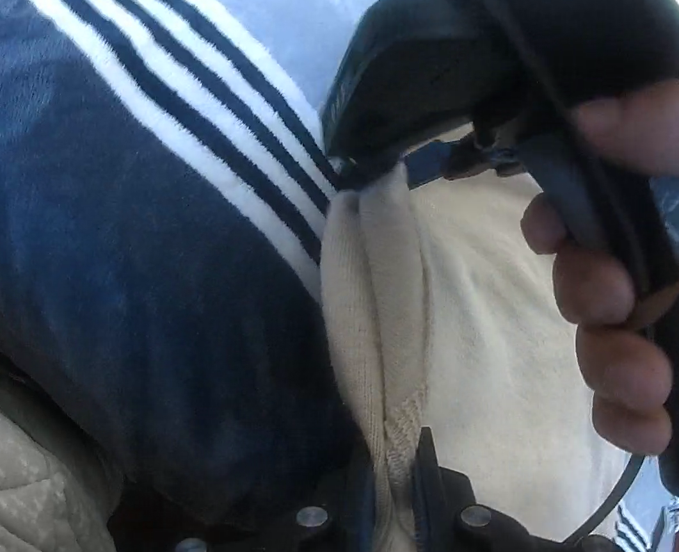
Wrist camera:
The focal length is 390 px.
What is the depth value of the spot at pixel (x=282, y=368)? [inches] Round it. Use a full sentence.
The camera is separated from the spot at pixel (x=282, y=368) by 6 inches.
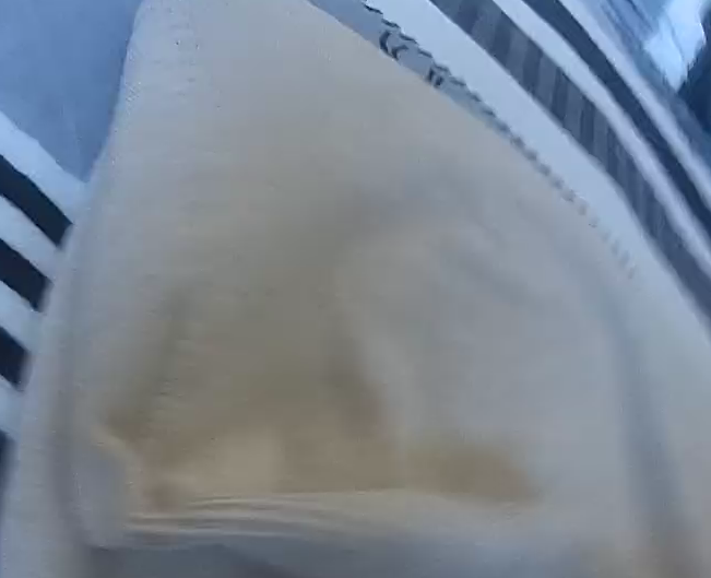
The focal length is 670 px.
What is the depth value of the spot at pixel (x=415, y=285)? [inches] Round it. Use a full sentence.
The camera is separated from the spot at pixel (x=415, y=285) by 10 inches.
